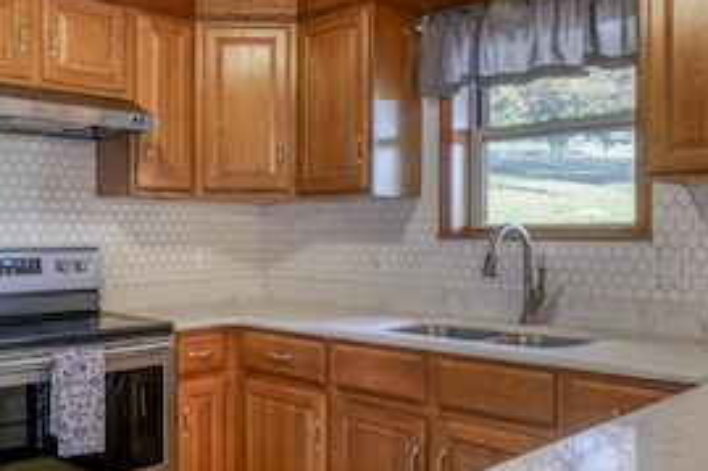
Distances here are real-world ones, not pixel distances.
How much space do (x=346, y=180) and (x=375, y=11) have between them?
26.7 inches

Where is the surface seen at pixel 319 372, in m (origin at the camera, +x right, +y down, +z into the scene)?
(-0.13, 0.50, 2.88)

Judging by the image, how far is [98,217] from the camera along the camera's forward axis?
3.38m

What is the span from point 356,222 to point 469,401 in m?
1.31

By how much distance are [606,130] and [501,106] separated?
468 millimetres

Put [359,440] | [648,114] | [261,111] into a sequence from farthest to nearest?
[261,111] > [359,440] > [648,114]

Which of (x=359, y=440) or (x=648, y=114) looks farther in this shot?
(x=359, y=440)

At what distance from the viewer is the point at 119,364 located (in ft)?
8.92

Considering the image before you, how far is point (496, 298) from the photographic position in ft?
10.1

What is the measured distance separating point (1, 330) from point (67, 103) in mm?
842

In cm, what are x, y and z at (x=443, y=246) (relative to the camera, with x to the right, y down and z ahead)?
(37, 4, 327)

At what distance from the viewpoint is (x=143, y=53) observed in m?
3.21

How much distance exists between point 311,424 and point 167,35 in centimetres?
170

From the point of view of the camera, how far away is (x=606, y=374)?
214 cm

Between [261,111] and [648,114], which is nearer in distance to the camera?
[648,114]

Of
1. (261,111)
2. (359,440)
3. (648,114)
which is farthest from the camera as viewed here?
(261,111)

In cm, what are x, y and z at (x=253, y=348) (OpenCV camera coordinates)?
(-39, 45, 310)

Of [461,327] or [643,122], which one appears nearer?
[643,122]

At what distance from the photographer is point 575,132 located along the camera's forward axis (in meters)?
2.97

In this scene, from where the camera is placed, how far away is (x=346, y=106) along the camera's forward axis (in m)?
3.23

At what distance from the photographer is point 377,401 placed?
272cm

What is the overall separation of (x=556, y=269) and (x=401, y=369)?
0.71 m

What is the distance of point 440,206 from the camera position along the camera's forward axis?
3269 millimetres
